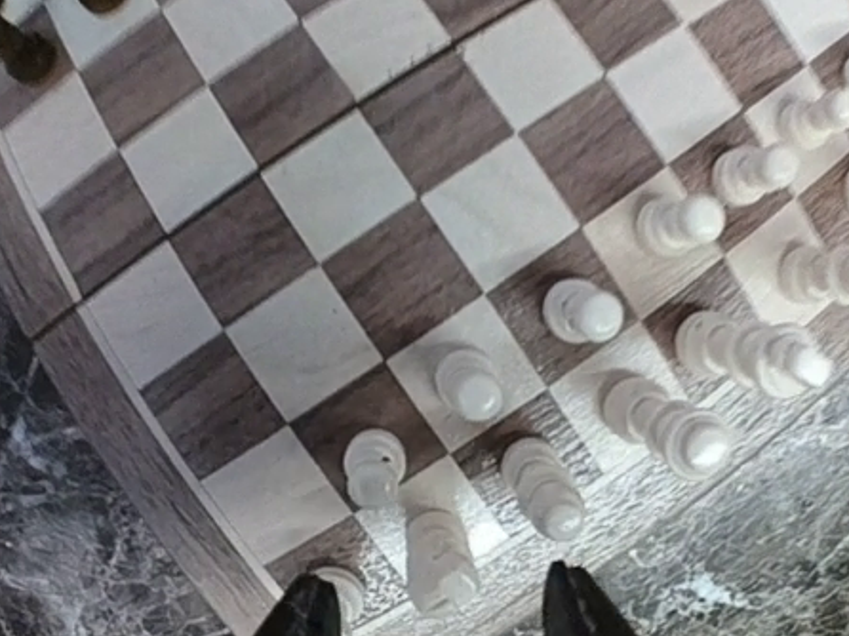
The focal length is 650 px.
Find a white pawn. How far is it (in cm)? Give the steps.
Pixel: (539, 478)
Edges: (520, 504), (570, 476)
Size in the image = √((570 - 520)² + (504 - 476)²) = 57 px
Real size ≈ 1.3 cm
Depth = focal length × real size / size in the image = 650 × 1.3 / 57 = 14.8 cm
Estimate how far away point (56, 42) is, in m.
0.167
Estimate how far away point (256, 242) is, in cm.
16.5
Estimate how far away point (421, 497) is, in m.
0.164
